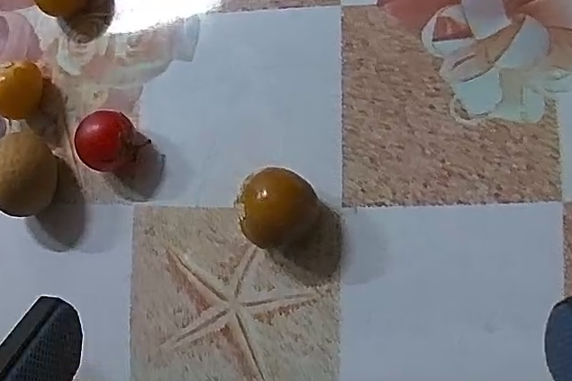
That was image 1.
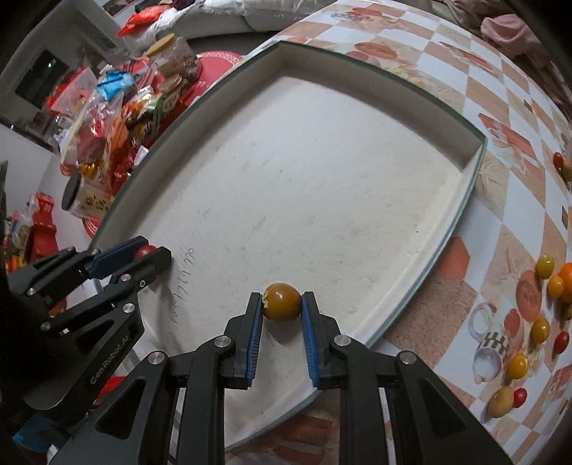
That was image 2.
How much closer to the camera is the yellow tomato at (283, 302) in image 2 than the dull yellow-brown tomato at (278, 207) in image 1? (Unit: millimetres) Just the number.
34

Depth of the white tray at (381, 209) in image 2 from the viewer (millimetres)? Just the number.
132

